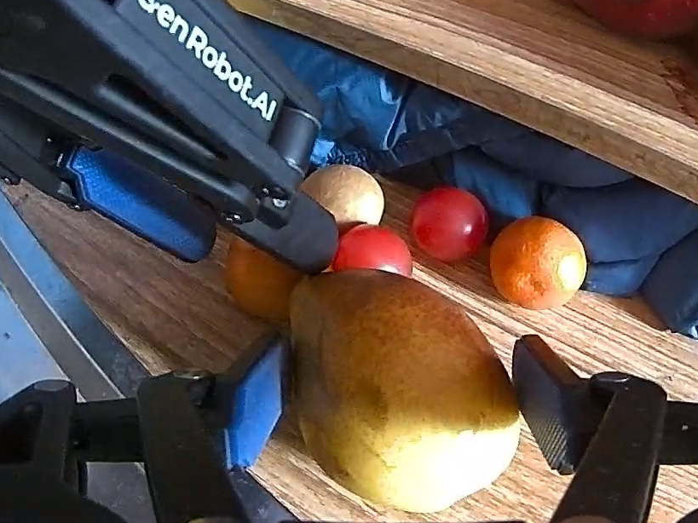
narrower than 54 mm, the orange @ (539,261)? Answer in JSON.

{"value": true}

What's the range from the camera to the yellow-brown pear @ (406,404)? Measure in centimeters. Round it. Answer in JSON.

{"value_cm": 12}

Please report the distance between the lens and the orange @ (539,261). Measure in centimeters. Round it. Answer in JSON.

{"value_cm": 19}

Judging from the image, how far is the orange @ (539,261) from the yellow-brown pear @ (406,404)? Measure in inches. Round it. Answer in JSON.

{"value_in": 3}

